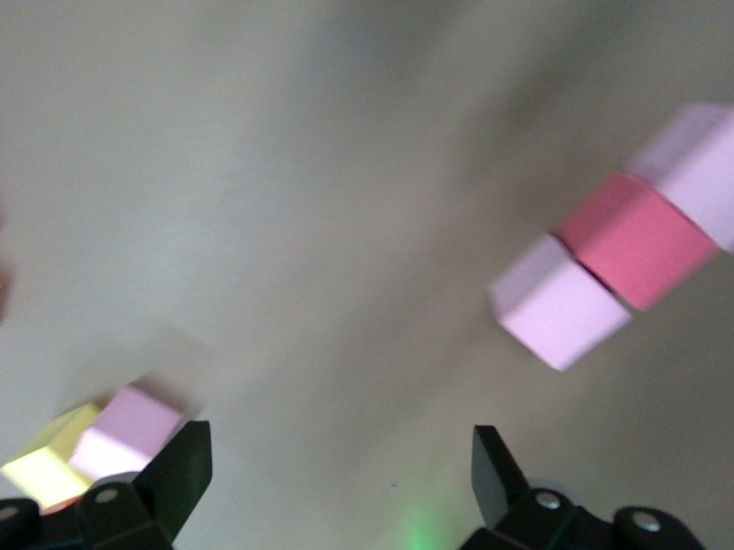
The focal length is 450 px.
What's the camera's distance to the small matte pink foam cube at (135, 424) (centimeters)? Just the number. 42
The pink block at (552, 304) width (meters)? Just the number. 0.08
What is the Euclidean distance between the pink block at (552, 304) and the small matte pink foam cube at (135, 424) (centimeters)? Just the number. 38
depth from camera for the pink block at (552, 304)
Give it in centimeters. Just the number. 30
